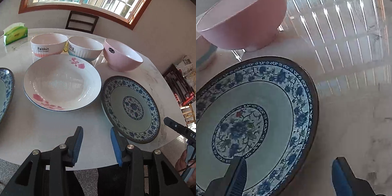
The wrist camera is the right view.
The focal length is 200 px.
Which is at a greater distance from the camera, pixel (310, 1) or the pink bowl at (244, 15)?

pixel (310, 1)

From the camera, how far is pixel (328, 30)?

approx. 0.27 m

What's the 3D distance the pink bowl at (244, 15) to pixel (272, 31)?

approx. 0.05 m

Pixel (305, 84) — depth?

approx. 0.17 m

What's farther from the viewpoint: pixel (354, 25) or pixel (363, 52)?

pixel (354, 25)

